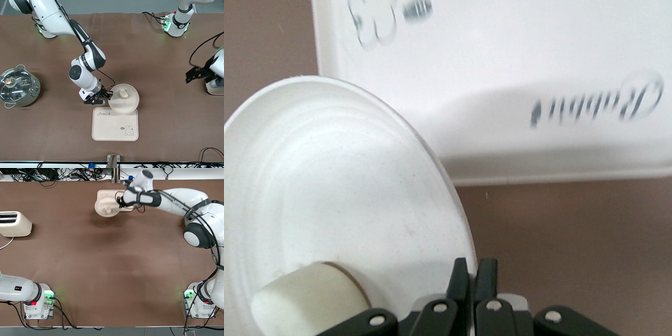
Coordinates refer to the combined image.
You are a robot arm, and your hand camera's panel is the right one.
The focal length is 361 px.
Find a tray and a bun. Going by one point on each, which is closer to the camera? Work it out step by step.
Tray: at (552, 44), depth: about 24.2 cm
Bun: at (302, 299), depth: about 19.4 cm
Comparison: 19.4 < 24.2
Closer: bun
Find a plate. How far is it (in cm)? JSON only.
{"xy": [330, 184], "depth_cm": 19.0}
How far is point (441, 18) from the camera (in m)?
0.275
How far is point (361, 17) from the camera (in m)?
0.307
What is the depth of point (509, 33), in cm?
25.4
